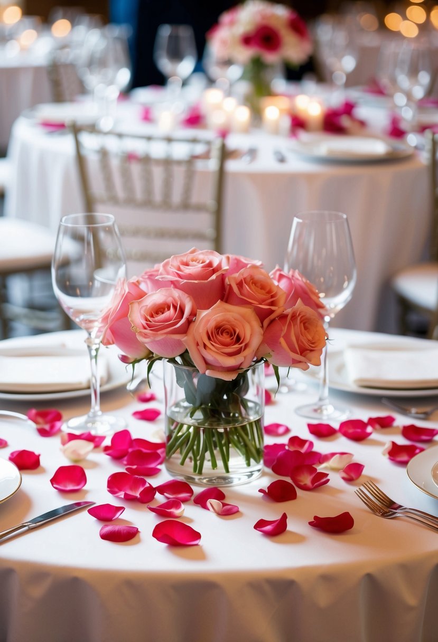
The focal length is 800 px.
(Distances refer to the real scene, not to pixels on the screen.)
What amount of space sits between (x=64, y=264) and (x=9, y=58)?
5.96 meters

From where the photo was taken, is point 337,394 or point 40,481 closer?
point 40,481

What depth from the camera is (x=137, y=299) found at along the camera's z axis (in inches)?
39.6

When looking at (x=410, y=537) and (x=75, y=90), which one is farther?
(x=75, y=90)

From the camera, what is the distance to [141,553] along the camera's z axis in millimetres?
875

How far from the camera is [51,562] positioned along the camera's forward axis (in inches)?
33.5

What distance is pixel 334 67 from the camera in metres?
4.32

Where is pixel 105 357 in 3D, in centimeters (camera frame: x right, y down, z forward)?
(-20, 6, 143)

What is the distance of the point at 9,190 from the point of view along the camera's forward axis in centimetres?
364

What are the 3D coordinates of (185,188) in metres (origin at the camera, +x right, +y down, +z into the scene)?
(-0.11, -0.44, 2.65)

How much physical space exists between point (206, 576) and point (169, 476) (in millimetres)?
235

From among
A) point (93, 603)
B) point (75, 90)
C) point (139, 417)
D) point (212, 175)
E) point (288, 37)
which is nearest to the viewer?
point (93, 603)

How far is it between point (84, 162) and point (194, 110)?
89cm

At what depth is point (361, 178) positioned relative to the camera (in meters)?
2.72

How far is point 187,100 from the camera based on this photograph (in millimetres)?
4078

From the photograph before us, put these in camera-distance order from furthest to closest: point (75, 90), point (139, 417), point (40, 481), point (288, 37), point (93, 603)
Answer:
point (75, 90) > point (288, 37) > point (139, 417) > point (40, 481) > point (93, 603)

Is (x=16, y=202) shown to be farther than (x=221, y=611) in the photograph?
Yes

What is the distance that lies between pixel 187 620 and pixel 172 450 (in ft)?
0.79

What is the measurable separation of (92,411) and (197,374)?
0.29 metres

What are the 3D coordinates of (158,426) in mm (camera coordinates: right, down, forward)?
(-92, 159, 1214)

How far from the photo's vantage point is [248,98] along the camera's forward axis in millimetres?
3520

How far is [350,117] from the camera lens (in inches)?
137

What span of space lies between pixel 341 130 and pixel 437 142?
0.66 m
